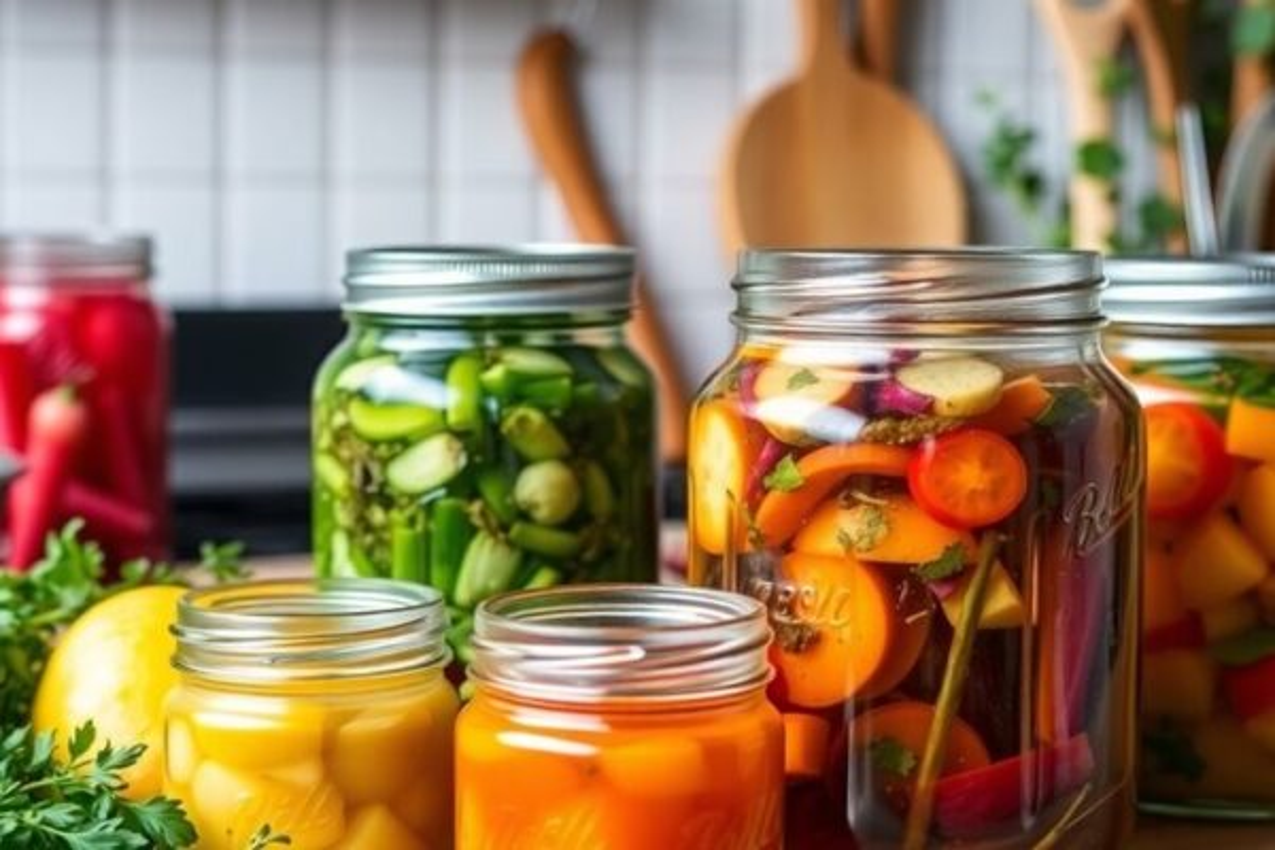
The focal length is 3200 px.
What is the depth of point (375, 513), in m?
0.899
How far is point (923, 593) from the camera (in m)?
0.780
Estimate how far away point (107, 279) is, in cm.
119.8
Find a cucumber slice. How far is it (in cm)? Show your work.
Position in the image: (392, 419)
Edges: (349, 415), (440, 423)
Apparent span = √((440 - 349)² + (423 - 415)²) = 91 px
True span ≈ 2.6 cm
Depth = focal length · true span / apparent span = 3200 · 2.6 / 91 = 91.4 cm
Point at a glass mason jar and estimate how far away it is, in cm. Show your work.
Position in the image: (487, 426)
Edges: (462, 659), (508, 251)
Apparent span = √((508 - 462)² + (659 - 251)²) = 411 px
True span ≈ 11.6 cm
Depth = focal length · true span / apparent span = 3200 · 11.6 / 411 = 90.3 cm
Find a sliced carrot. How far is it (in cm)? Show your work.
Position in the image: (880, 532)
Edges: (804, 528), (972, 538)
Apparent span = √((972 - 804)² + (538 - 528)²) = 168 px
True span ≈ 4.1 cm
Depth = focal length · true span / apparent span = 3200 · 4.1 / 168 = 78.1 cm
